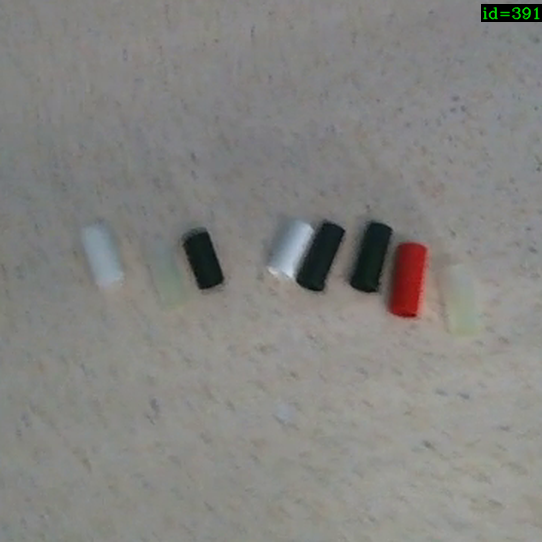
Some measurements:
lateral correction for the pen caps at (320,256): Right.
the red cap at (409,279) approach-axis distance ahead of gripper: 18.3 cm.
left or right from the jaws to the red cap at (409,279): Right.
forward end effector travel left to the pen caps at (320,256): 19.4 cm.
